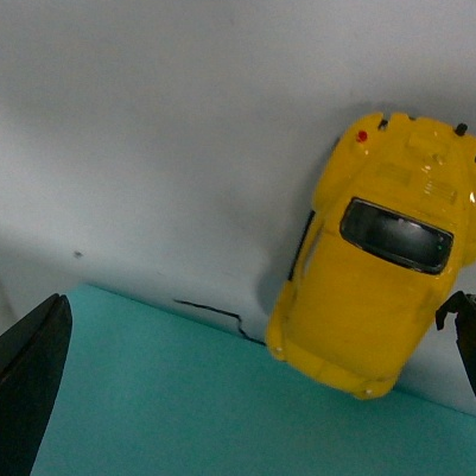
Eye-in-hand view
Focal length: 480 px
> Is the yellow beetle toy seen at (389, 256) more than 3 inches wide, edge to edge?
no
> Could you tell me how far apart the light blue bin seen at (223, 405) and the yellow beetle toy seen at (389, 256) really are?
4 inches
